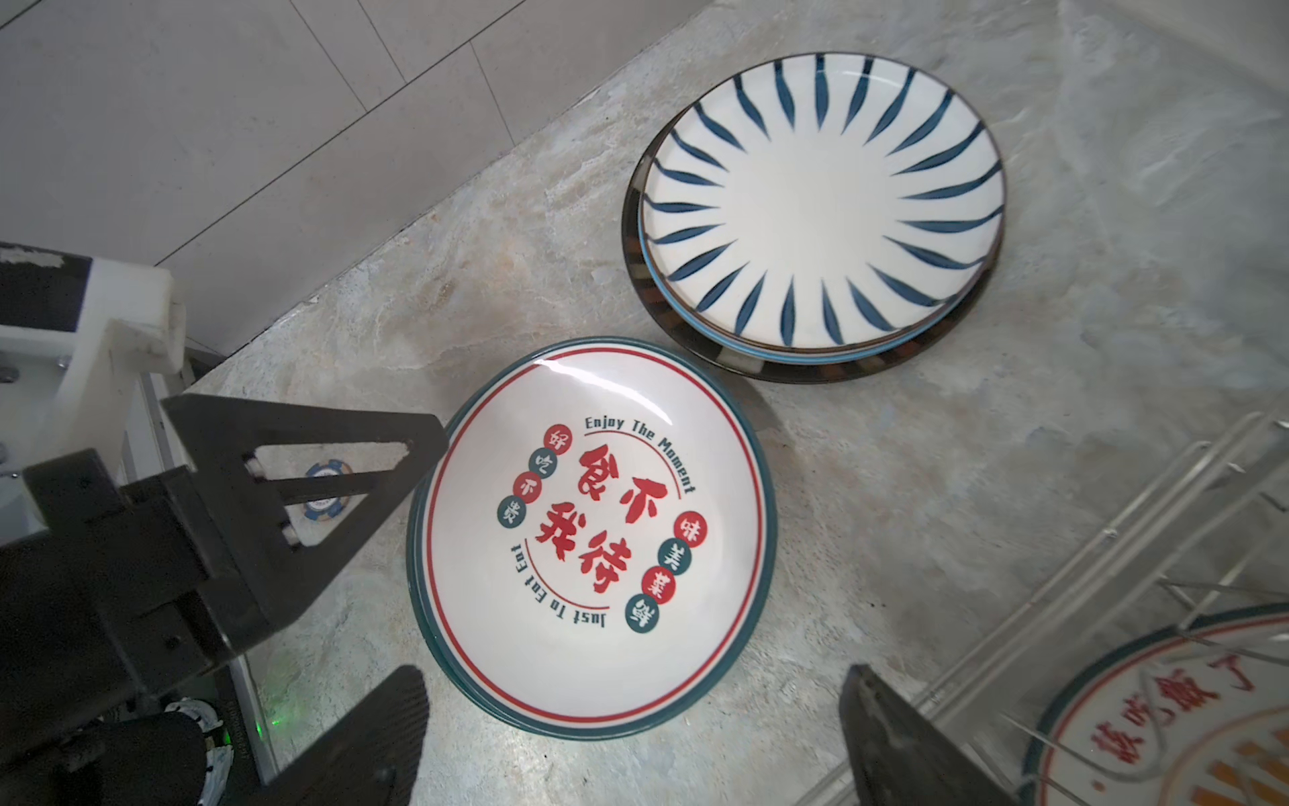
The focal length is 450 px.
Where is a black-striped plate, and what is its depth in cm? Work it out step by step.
Position in the image: (816, 203)
Endpoints: (813, 52), (813, 383)
Apparent size = 383 − 52 = 331 px
Real size ≈ 21.2 cm
Distance = focal length × real size / apparent size = 450 × 21.2 / 331 = 28.8 cm
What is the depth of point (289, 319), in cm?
37.0
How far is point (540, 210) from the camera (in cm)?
36.0
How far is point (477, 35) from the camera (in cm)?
36.0
